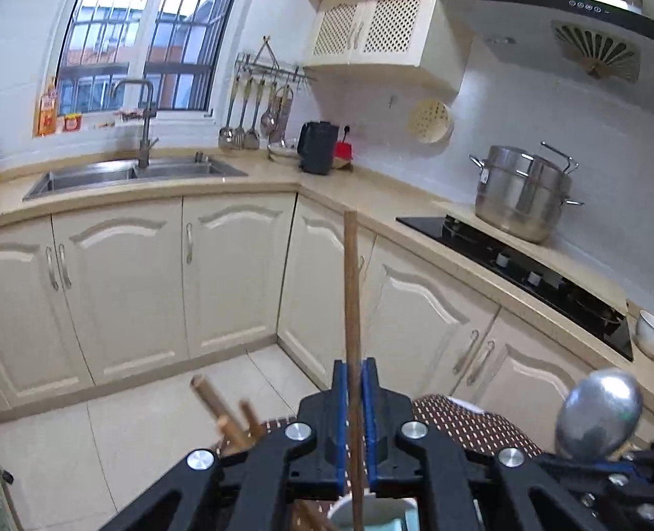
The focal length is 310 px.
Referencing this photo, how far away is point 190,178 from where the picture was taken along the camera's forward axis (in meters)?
0.934

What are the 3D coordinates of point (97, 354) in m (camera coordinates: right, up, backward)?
(-0.824, -0.293, -0.861)

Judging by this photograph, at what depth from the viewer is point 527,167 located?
687 millimetres

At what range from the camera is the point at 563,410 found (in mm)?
95

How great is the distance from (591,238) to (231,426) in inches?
48.37

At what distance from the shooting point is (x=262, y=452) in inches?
2.64

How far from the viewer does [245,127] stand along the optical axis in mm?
1443

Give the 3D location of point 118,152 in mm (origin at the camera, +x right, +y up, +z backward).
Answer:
(-922, 513, -1090)

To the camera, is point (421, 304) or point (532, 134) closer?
point (421, 304)

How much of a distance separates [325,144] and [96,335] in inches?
45.61

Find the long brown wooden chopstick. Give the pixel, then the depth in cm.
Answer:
(352, 307), 11.5 cm

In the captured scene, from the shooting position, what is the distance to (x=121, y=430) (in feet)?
2.725

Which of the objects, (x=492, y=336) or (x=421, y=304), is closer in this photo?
(x=492, y=336)

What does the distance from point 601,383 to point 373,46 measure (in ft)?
4.579

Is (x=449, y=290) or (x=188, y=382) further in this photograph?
(x=188, y=382)

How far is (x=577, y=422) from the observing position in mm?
85

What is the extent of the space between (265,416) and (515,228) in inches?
42.43

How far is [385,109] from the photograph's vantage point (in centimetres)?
145.0
